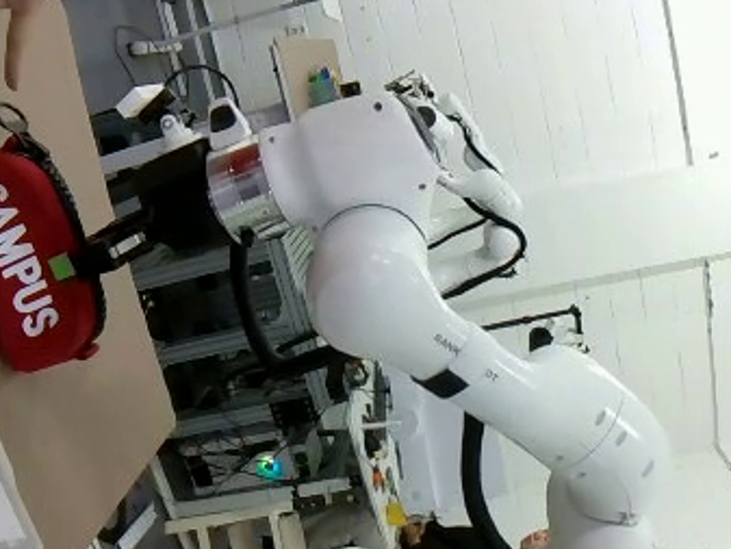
Find the depth of the point at (404, 285). Answer in centimeters. Round it.
57 centimetres

Can you estimate how far the point at (404, 285) is from the point at (621, 44) (centimeters)? Round it.
374 centimetres

Is the point at (330, 463) less than 100 centimetres away from where the picture was taken?
No

